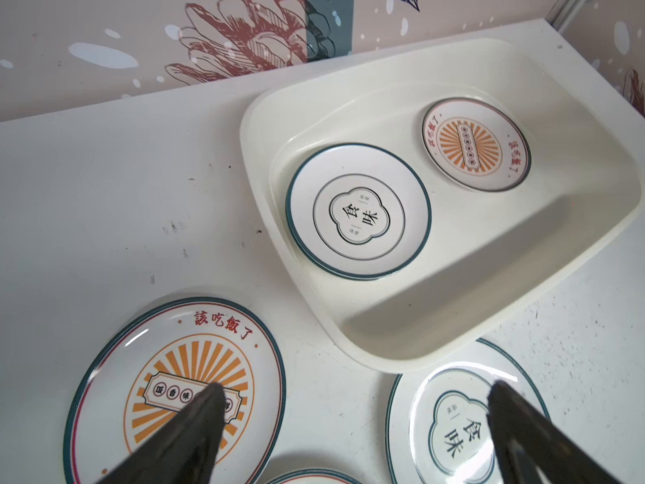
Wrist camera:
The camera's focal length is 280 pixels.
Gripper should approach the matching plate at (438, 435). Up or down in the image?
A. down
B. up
A
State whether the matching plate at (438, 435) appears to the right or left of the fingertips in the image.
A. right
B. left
A
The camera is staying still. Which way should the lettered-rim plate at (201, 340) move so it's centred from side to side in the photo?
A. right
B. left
A
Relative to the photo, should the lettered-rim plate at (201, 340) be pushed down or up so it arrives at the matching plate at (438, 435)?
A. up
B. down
B
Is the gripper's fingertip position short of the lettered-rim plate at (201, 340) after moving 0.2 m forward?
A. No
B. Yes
A
